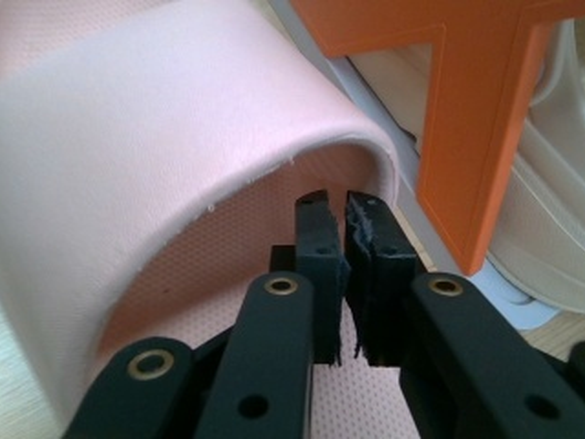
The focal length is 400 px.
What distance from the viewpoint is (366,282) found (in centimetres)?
8.3

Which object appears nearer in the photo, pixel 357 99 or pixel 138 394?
pixel 138 394

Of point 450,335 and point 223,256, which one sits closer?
point 450,335

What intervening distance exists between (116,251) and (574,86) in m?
0.131

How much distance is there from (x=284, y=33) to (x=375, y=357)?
0.509 ft

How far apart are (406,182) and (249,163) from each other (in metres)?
0.096

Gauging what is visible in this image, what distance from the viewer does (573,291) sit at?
0.137 m

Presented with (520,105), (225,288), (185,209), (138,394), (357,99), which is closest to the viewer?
(138,394)

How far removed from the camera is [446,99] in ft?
0.408

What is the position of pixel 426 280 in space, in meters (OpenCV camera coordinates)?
(0.026, 0.012, 0.077)

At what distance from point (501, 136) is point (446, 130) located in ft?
0.064

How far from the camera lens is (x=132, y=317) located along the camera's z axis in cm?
11.4

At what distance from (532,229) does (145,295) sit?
128 mm

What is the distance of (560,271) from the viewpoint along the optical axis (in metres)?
0.134

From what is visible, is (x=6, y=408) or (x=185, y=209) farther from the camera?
(x=6, y=408)

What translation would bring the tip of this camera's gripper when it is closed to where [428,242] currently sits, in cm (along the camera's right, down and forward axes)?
(4.4, 0.3, 4.9)

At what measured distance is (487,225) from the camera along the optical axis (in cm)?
13.5

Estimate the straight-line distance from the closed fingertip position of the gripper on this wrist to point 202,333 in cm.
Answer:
4.9

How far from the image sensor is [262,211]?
0.137 meters

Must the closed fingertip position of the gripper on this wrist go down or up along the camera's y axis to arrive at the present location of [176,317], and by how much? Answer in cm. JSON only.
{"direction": "down", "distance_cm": 2.3}

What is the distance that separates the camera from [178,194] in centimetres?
8.0

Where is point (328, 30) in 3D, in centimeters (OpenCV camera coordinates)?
(1.5, -7.7, 16.0)

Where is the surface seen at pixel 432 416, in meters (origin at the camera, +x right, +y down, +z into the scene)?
(0.024, 0.034, 0.068)

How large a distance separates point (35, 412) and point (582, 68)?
0.754ft

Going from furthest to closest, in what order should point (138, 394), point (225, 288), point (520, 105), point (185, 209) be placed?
point (225, 288), point (520, 105), point (185, 209), point (138, 394)

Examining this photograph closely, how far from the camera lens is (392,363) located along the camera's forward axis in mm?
86

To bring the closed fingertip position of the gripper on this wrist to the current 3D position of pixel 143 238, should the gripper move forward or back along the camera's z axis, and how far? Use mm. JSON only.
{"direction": "back", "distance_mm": 46}
